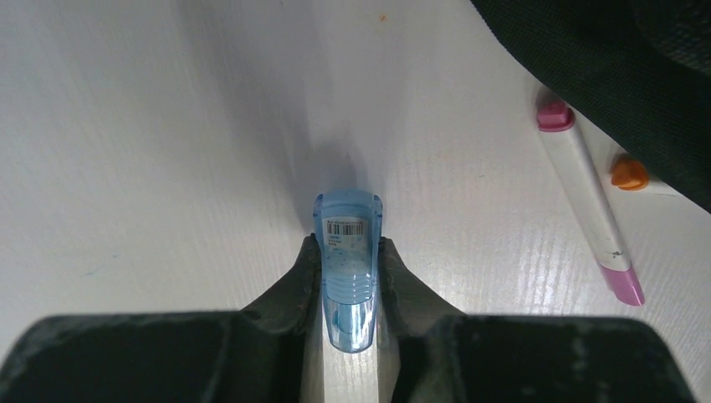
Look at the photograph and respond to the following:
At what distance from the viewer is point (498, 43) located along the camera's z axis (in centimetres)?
12.4

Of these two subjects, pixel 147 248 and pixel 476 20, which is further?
pixel 147 248

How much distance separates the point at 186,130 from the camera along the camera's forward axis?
0.424ft

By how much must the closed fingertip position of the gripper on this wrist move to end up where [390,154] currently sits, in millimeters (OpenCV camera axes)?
(14, -37, -9)

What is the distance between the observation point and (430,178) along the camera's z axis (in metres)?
0.147

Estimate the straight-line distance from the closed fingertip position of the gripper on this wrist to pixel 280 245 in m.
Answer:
0.033

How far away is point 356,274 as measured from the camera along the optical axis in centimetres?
13.2

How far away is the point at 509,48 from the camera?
0.119 m

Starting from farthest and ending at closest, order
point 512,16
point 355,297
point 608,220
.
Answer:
1. point 608,220
2. point 355,297
3. point 512,16

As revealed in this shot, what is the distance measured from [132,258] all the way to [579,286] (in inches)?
8.48

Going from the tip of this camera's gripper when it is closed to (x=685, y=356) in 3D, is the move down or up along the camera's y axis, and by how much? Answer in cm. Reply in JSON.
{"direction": "down", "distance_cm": 7.8}

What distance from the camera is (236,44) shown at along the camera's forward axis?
117 mm

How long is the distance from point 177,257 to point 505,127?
0.146 m

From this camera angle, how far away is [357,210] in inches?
4.91

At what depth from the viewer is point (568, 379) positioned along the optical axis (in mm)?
30

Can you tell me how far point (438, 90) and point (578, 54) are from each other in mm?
45

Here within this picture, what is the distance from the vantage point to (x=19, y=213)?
0.455 feet

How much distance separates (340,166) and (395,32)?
0.169 feet

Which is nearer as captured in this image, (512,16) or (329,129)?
(512,16)

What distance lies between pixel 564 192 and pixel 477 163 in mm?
45

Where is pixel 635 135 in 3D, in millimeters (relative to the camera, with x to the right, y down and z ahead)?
(100, -24, 129)

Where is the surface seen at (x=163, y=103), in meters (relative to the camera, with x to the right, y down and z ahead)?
(-0.067, -0.034, 0.124)

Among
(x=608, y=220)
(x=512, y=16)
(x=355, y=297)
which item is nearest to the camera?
(x=512, y=16)

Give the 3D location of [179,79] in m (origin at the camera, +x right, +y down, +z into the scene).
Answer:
(-0.060, -0.042, 0.121)

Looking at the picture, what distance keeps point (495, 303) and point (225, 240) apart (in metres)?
0.136

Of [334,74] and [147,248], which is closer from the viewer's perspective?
[334,74]

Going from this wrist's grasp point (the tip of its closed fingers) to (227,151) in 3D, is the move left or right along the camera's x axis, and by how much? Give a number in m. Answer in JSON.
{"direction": "left", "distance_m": 0.047}
